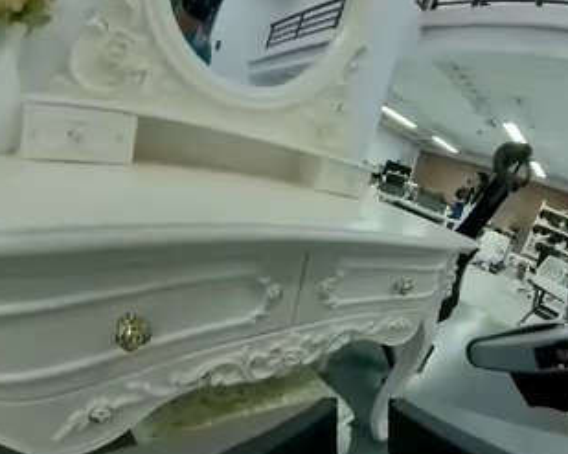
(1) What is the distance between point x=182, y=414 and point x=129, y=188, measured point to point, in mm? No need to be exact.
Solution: 346 mm
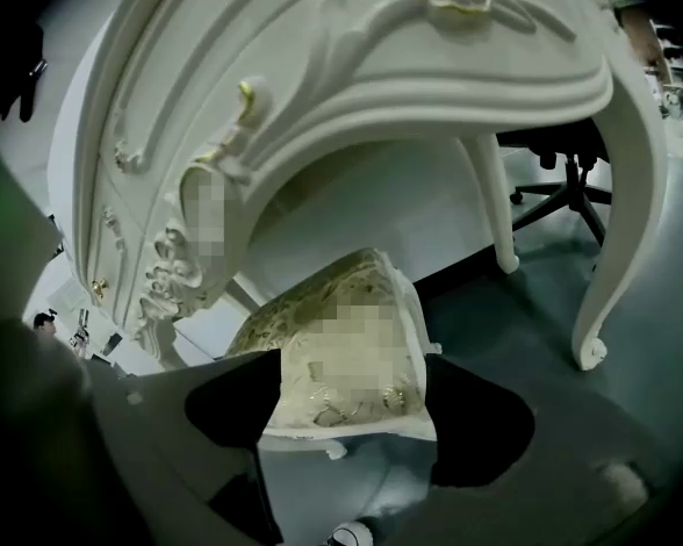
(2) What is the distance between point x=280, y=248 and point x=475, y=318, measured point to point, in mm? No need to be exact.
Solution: 694 mm
